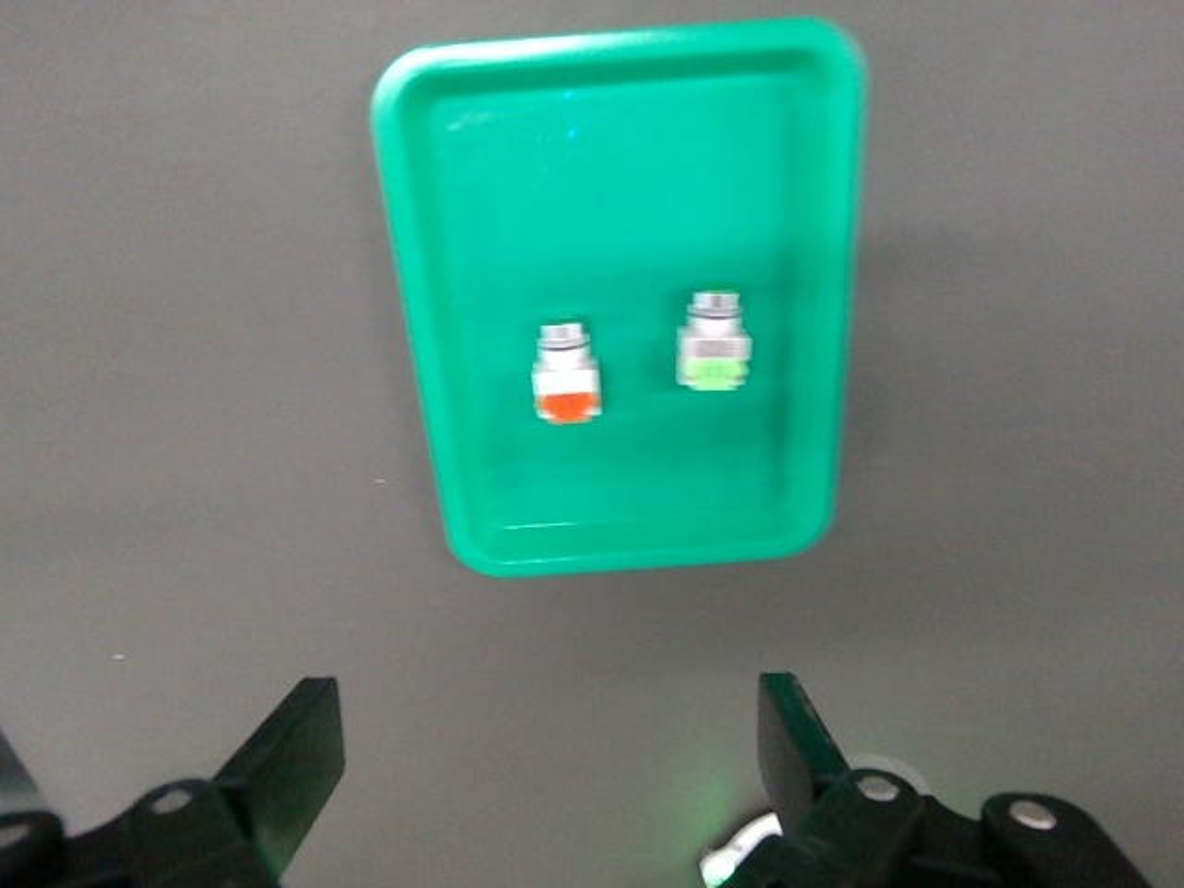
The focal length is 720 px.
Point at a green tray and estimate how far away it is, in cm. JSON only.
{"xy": [585, 176], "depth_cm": 42.3}
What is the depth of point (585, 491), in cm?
51.2
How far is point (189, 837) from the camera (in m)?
0.096
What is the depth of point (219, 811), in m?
0.103
